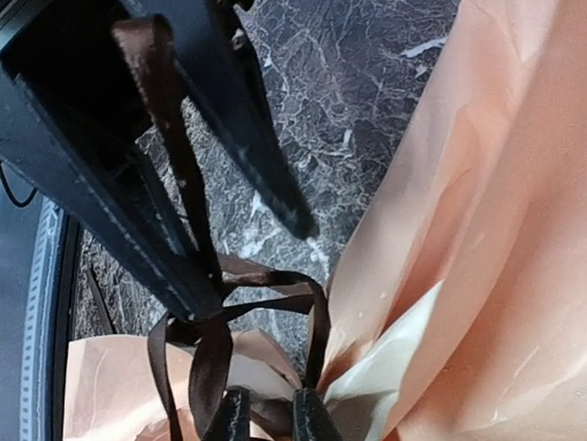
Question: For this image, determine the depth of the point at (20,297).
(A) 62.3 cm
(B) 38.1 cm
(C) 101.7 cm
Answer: B

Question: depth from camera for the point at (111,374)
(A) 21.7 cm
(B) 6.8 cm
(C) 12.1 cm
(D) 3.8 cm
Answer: C

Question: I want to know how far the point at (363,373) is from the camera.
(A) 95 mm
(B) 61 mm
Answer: A

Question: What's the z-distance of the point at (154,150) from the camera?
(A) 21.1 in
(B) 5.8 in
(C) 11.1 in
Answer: C

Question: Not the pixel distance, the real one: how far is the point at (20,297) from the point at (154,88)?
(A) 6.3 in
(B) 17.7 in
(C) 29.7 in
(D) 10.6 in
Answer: B

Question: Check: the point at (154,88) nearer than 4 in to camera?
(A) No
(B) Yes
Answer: B

